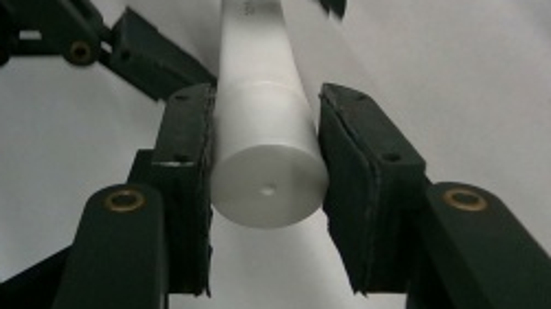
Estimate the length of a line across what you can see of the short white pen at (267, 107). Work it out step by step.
Real size ≈ 1.8 cm
Endpoints: (216, 107), (310, 107)
Size in pixels = 310 - 216 = 94 px
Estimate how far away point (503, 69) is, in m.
0.169
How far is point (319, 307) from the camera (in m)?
0.147
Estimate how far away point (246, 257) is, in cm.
15.4
